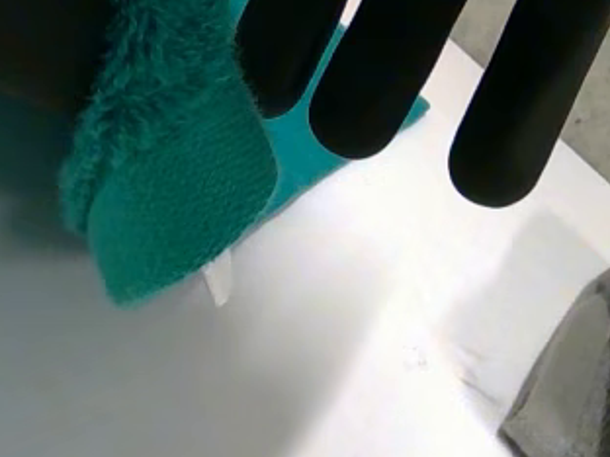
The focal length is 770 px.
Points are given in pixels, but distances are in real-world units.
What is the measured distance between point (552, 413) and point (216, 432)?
4.80 inches

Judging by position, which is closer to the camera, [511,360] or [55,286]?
[55,286]

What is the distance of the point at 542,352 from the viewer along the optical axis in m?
0.301

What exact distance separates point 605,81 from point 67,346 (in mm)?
530

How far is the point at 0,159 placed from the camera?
191mm

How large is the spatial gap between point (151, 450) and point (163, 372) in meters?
0.020

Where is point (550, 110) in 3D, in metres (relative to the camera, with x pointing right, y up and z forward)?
(0.038, 0.019, 0.123)

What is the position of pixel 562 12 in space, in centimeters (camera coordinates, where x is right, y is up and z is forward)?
(4.0, 3.3, 11.9)

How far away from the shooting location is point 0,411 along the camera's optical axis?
15.6cm

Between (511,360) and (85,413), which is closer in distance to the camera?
(85,413)

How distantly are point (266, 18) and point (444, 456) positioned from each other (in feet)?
0.488

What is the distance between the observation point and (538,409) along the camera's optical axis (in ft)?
0.830

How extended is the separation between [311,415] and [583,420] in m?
0.108

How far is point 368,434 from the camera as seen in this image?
21.7 cm

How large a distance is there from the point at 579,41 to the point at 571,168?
43.7 centimetres

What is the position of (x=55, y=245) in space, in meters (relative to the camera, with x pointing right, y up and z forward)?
(-0.061, -0.004, 0.186)

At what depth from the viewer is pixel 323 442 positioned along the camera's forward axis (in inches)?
8.07

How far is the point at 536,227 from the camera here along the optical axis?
0.386 meters

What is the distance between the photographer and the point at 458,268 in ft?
0.994

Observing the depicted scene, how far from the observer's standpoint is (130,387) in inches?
6.99
